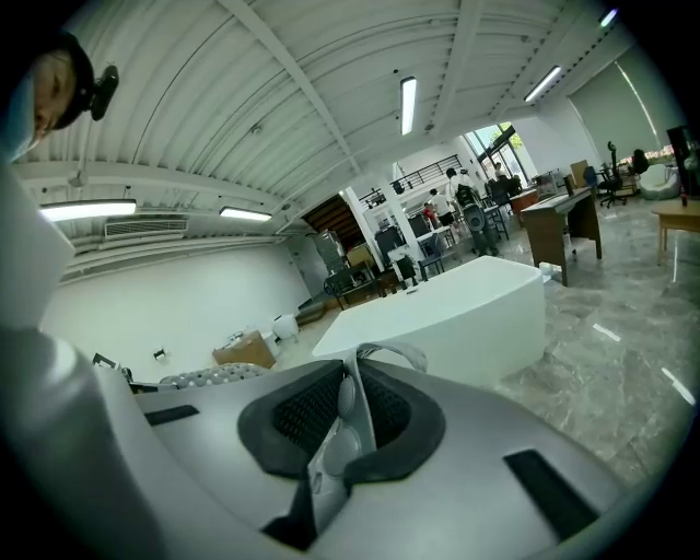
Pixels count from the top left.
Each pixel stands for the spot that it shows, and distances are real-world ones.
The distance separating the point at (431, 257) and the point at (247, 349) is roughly 3.40 m.
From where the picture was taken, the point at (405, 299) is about 1.24 m away.
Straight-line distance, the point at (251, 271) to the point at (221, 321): 1.46 m.
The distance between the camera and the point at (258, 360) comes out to 2.24 m.
